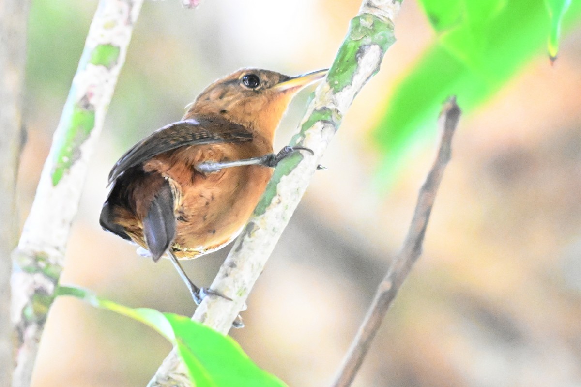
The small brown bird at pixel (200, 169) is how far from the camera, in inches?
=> 11.3 inches
